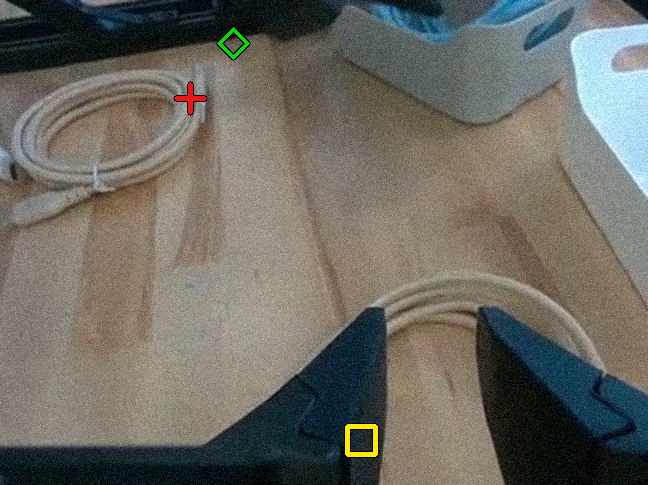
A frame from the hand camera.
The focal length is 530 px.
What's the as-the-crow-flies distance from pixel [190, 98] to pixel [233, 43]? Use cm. 11.9
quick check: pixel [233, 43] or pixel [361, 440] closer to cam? pixel [361, 440]
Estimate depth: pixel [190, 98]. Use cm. 42.6
